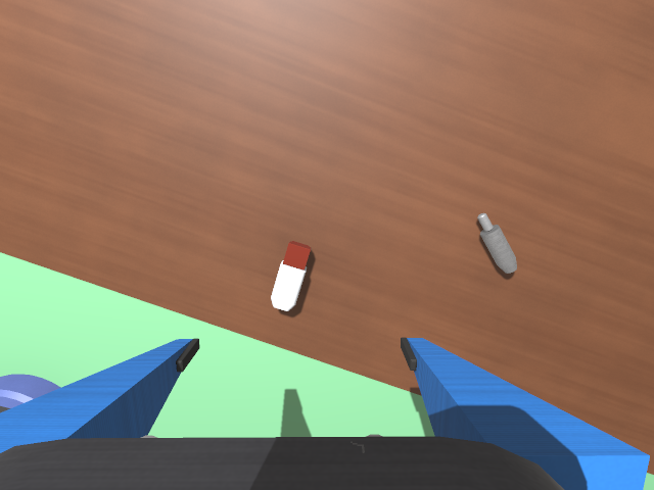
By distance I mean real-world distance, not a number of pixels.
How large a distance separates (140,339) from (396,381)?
18.2 centimetres

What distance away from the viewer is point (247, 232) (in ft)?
0.752

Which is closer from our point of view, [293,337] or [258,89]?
[258,89]

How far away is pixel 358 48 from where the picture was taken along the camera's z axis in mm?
202

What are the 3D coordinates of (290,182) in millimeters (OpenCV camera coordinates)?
(-22, -39, 221)

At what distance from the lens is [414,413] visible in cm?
25.7

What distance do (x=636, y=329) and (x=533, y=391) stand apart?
0.077 m

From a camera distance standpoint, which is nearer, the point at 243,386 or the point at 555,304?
the point at 555,304

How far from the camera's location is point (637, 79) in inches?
7.93

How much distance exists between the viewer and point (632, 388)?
24.6 cm

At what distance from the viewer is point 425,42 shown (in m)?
0.201

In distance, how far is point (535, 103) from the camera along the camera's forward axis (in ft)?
0.676

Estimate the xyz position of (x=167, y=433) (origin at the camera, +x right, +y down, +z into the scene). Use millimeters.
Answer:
(-120, 141, 268)

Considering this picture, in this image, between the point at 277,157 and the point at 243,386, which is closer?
the point at 277,157

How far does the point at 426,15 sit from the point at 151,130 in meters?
0.172

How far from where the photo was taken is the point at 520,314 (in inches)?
9.29

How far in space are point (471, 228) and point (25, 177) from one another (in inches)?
11.13
